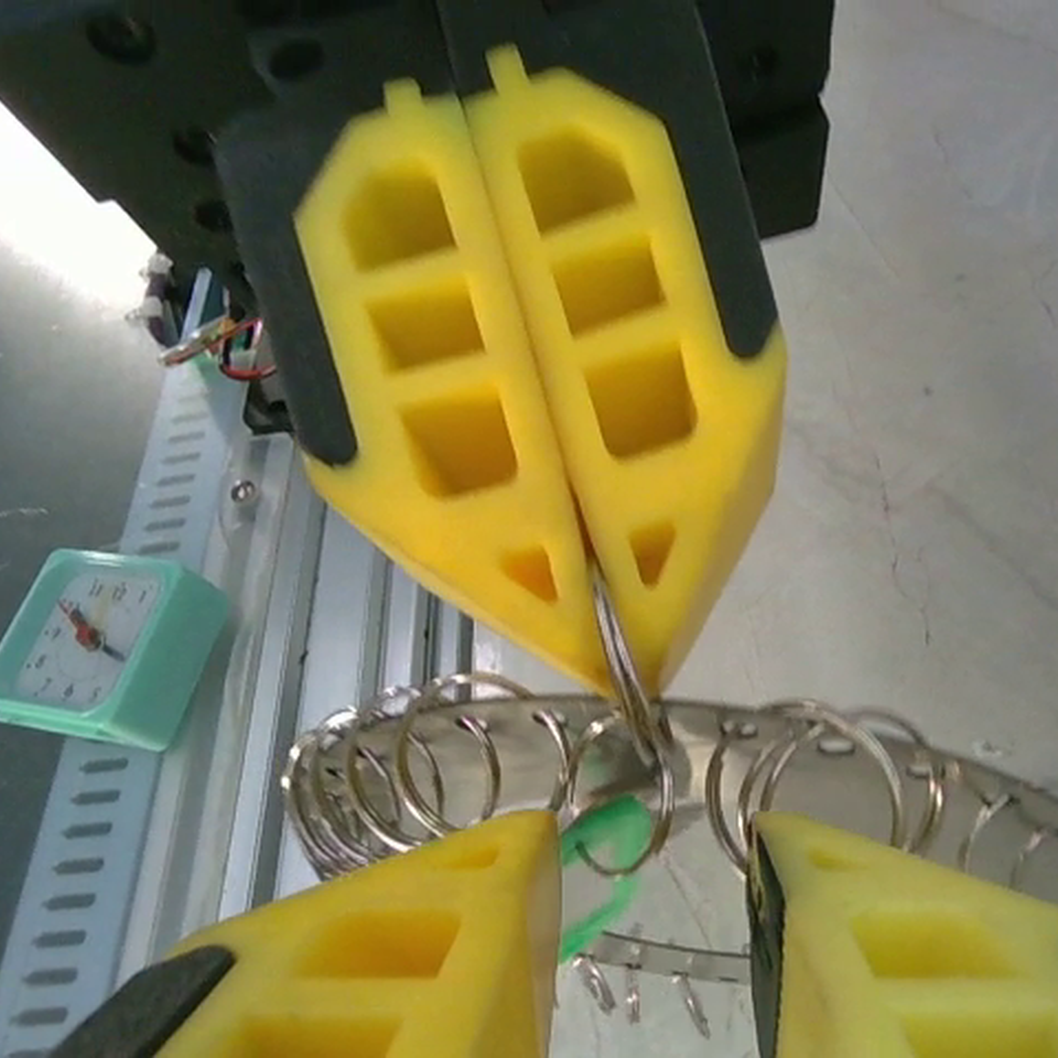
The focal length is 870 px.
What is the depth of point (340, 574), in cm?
32.7
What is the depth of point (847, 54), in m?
0.43
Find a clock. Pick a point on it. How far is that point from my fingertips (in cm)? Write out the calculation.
Where the fingertips would meet: pixel (653, 858), depth ≈ 9.3 cm
Clock: pixel (109, 640), depth ≈ 29.3 cm
Ahead = object depth - fingertip depth = 29.3 - 9.3 = 20.0 cm
Right of the fingertips ≈ -18.2 cm
Down from the fingertips ≈ 0.2 cm
Total distance = sqrt(ahead^2 + right^2 + down^2) = sqrt(20.0^2 + (-18.2)^2 + 0.2^2) = 27.0 cm
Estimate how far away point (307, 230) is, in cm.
8.8
